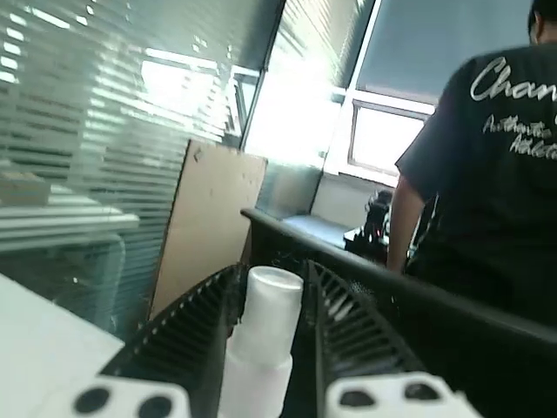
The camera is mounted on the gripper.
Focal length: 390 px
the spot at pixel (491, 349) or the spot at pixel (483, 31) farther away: The spot at pixel (483, 31).
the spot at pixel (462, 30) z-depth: 2.20 m.
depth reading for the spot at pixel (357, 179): 2.46 m.
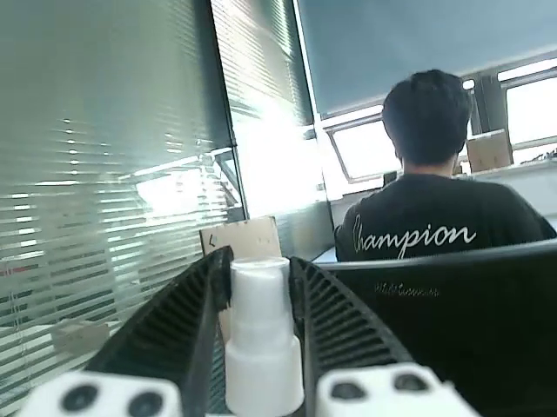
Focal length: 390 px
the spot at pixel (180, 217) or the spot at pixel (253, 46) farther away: The spot at pixel (253, 46).
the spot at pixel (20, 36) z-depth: 0.82 m.
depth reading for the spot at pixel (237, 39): 1.54 m.
